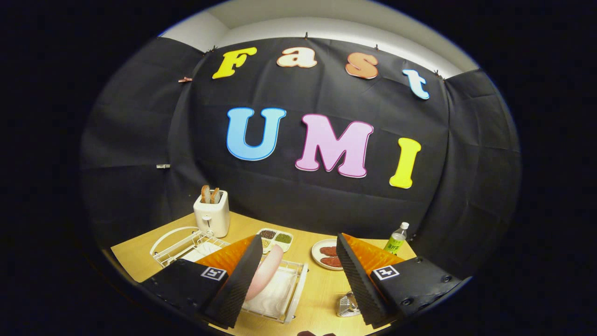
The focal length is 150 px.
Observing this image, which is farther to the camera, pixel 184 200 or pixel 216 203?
pixel 184 200

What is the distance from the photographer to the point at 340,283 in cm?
35.5

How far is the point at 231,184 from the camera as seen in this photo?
29.64 inches

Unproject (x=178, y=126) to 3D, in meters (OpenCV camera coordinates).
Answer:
(-0.810, -0.363, 0.707)

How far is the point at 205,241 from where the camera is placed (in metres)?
0.448

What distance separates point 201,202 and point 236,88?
706 millimetres

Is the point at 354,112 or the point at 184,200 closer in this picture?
the point at 354,112

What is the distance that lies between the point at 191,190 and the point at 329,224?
86.0cm

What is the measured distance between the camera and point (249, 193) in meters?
0.751

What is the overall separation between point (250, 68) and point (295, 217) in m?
1.015

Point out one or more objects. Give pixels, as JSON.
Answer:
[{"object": "white wire dish rack", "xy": [299, 284]}, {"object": "wooden table", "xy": [322, 298]}]

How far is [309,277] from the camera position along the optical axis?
0.379m

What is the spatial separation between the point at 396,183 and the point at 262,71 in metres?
1.020

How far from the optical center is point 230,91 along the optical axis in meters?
0.681

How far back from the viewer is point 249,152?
716mm

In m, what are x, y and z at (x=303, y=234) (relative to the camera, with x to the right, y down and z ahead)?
(0.006, 0.310, 0.644)

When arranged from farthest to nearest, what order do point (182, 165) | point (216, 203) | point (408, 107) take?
point (182, 165)
point (408, 107)
point (216, 203)

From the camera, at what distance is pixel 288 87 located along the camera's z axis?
659 mm
